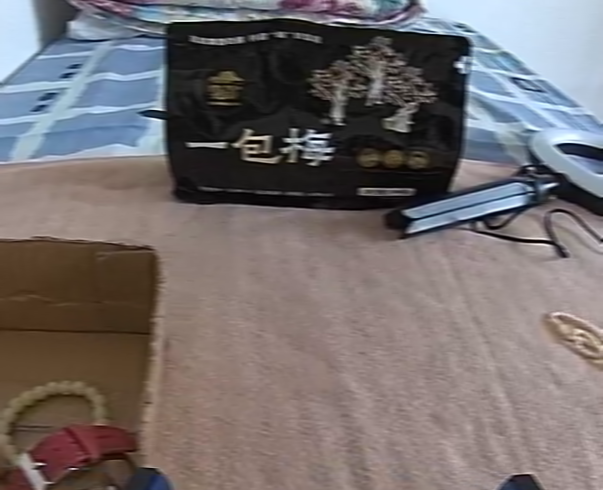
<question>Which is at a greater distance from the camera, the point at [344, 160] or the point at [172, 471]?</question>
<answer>the point at [344, 160]</answer>
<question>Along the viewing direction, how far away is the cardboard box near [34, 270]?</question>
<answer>~302mm</answer>
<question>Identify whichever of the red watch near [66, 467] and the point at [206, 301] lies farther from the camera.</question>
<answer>the point at [206, 301]</answer>
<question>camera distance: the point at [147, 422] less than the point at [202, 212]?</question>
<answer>yes</answer>
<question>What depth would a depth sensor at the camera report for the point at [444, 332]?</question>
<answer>~351mm</answer>
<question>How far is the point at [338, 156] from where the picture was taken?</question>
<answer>~442mm</answer>
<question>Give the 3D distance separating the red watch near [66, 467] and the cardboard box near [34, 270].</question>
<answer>~152mm</answer>
